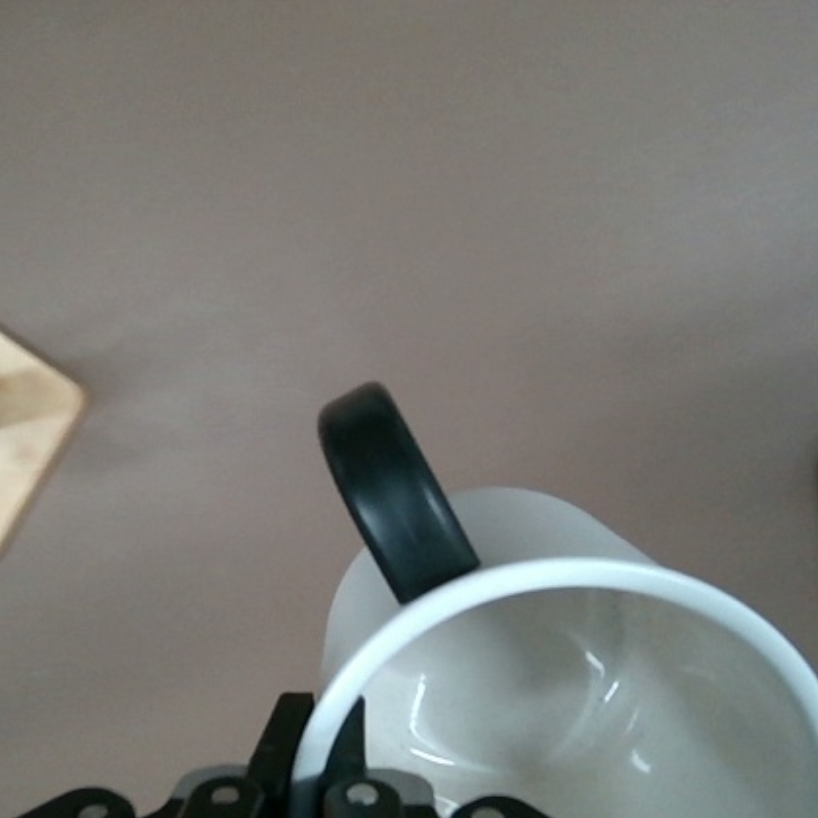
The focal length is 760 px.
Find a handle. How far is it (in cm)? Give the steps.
Location: (387, 489)
Endpoints: (340, 396), (439, 584)
Apparent span = sqrt((439 - 340)^2 + (584 - 396)^2) = 212 px
Physical span ≈ 3.6 cm
Depth = focal length * physical span / apparent span = 760 * 3.6 / 212 = 12.9 cm
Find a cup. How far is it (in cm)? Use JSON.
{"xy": [592, 725], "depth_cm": 20.2}
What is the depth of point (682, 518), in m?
0.516
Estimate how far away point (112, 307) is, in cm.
52.6
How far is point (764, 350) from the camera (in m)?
0.495
